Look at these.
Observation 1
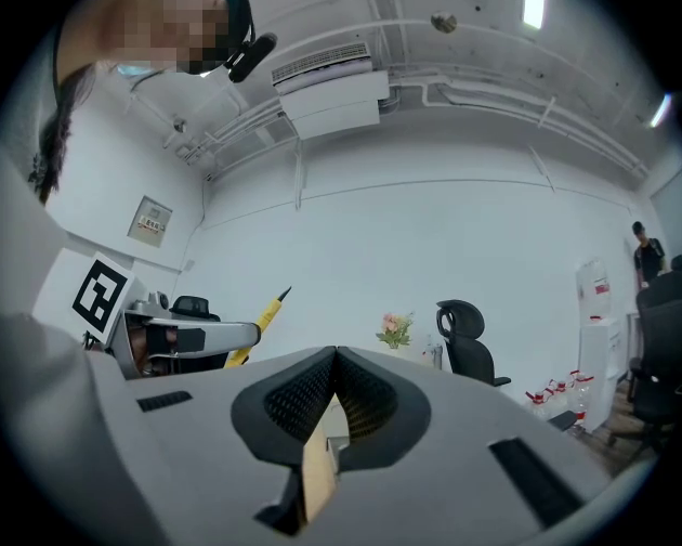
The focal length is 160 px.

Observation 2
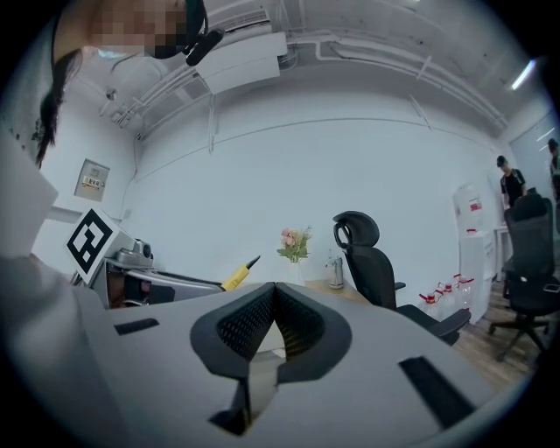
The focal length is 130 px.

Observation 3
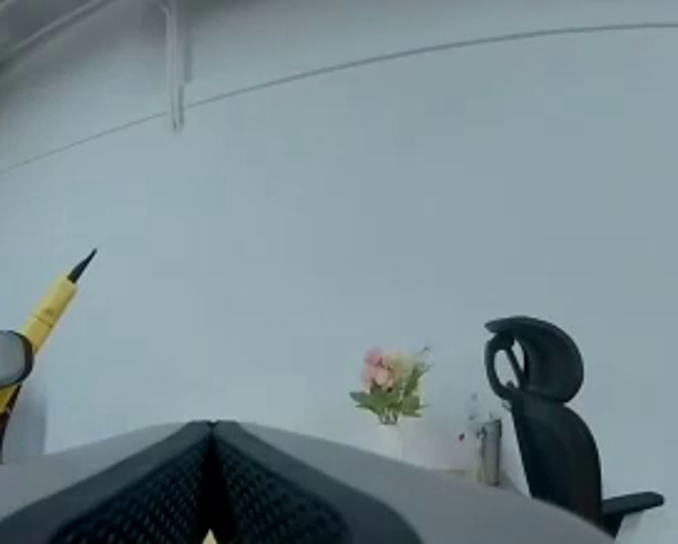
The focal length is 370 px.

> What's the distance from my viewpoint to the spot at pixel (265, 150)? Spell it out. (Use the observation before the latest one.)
One hundred eleven centimetres.
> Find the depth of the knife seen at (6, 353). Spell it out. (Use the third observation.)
Eleven centimetres.
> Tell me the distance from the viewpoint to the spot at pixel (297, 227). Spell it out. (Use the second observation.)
Ninety-six centimetres.
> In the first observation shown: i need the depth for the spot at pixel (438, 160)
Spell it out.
One hundred eighteen centimetres.
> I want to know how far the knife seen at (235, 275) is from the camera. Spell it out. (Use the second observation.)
Fourteen centimetres.
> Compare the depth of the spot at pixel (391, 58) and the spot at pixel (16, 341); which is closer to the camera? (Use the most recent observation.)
The spot at pixel (16, 341).
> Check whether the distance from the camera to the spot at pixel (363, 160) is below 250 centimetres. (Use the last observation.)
Yes.
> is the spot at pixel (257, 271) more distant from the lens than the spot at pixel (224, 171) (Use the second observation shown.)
No.
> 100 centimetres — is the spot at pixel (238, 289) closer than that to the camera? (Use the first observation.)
No.
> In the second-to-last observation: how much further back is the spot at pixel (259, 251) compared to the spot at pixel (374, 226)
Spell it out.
Fifty-six centimetres.
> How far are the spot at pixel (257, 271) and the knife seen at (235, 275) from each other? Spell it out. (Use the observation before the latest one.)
Eighty-nine centimetres.
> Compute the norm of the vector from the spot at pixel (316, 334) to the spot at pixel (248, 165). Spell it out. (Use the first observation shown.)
Two hundred forty-four centimetres.
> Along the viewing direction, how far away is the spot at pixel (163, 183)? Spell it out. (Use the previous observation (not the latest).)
One hundred thirty-one centimetres.
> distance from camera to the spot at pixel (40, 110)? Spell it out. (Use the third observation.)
One hundred sixty-one centimetres.
